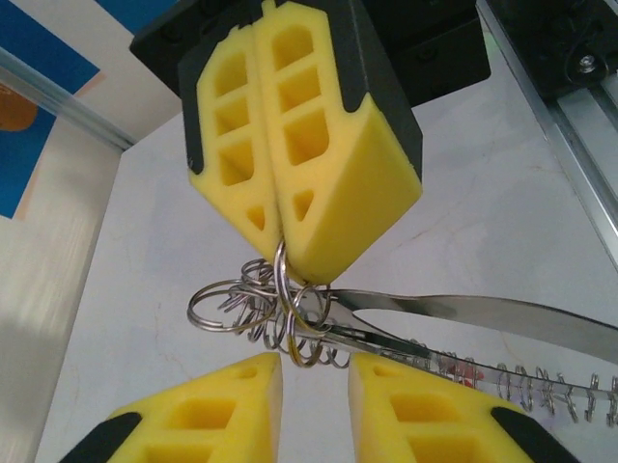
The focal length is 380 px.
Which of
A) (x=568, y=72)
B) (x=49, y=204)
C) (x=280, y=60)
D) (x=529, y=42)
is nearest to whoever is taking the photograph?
(x=280, y=60)

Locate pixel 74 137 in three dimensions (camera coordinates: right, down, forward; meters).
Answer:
(-0.486, -0.194, 0.779)

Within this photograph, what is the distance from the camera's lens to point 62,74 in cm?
72.9

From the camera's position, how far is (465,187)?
1.066 ft

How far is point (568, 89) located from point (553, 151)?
0.054m

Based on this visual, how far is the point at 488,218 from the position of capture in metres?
0.303

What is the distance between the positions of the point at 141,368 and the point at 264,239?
46.8cm

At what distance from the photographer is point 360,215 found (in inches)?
3.33

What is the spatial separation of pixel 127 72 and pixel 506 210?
2.382ft

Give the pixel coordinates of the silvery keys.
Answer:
(463,314)

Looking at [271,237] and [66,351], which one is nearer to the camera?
[271,237]

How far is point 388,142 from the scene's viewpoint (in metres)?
0.080

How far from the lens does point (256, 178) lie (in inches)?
3.41

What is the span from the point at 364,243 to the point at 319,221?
0.018 m

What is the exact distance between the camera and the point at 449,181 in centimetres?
33.6

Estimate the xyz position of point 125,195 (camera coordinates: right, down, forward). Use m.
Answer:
(-0.352, -0.068, 0.720)

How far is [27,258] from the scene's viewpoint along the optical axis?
63.2 cm

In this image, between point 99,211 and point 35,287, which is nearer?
point 35,287

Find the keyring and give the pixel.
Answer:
(281, 262)
